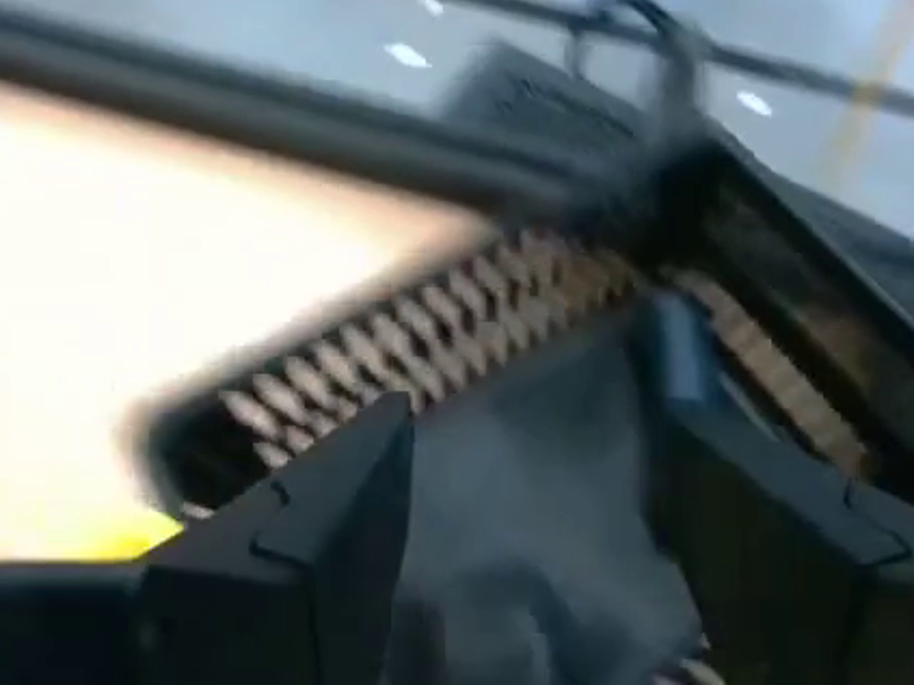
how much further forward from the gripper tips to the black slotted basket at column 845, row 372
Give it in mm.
Around 61 mm forward.

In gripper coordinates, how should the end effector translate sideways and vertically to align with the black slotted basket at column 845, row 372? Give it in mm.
The gripper should go 85 mm right and 22 mm down.

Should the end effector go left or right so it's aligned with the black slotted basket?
Right!

